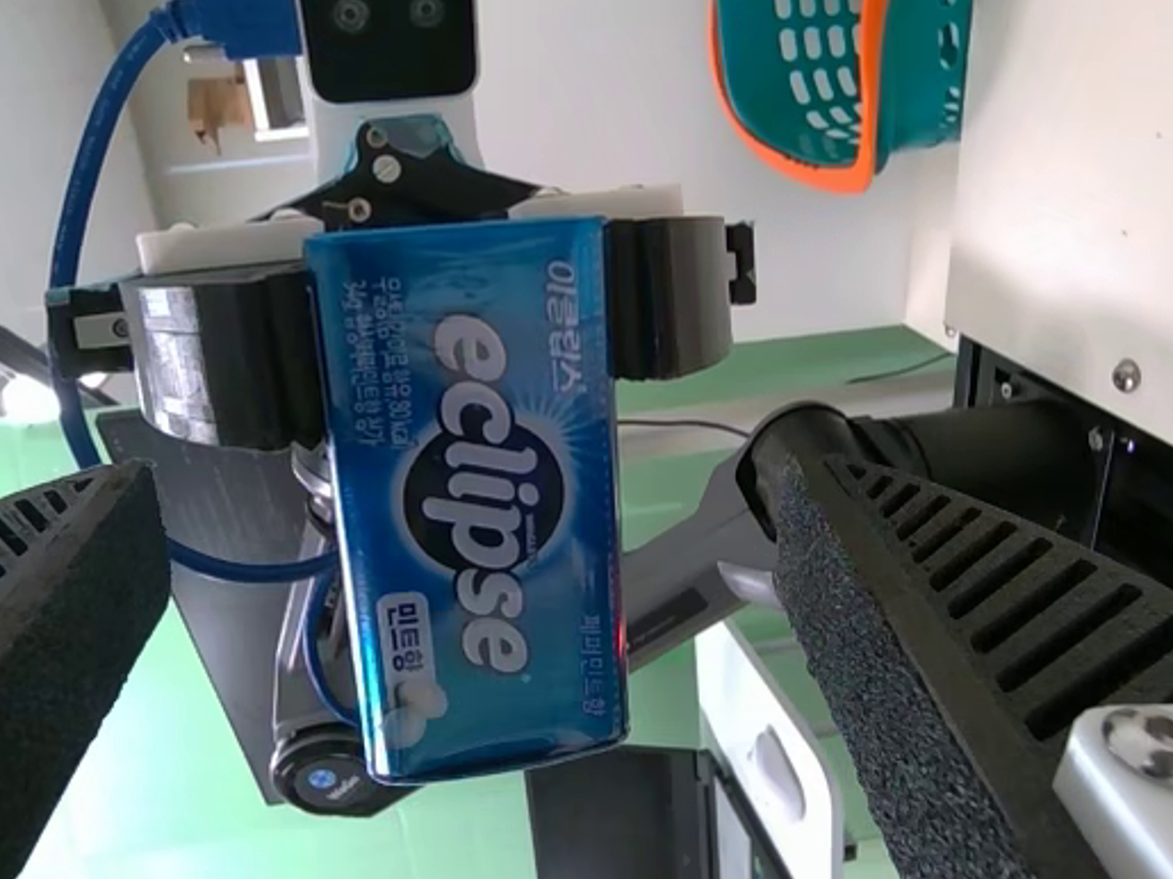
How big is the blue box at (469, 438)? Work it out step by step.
Real size: about 7.7 cm
Edge pixels: (453, 226), (495, 771)
Apparent size = sqrt((495 - 453)^2 + (771 - 226)^2) = 547 px
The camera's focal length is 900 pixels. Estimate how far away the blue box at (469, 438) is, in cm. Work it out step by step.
Depth = focal length * real size / apparent size = 900 * 7.7 / 547 = 12.7 cm
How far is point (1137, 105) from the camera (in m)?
0.37
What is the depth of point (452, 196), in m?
0.22
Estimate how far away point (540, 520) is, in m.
0.12
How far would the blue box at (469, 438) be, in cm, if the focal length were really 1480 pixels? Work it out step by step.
Depth = focal length * real size / apparent size = 1480 * 7.7 / 547 = 20.8 cm
